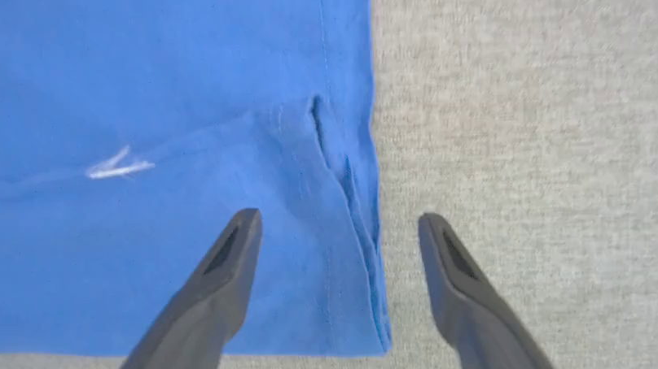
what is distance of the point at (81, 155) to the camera About 0.154 metres
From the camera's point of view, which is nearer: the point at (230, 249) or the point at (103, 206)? The point at (230, 249)
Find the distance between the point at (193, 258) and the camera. About 0.151 metres
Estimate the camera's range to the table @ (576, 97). About 0.134 metres
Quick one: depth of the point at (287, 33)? About 0.142 metres
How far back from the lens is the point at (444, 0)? About 0.137 metres
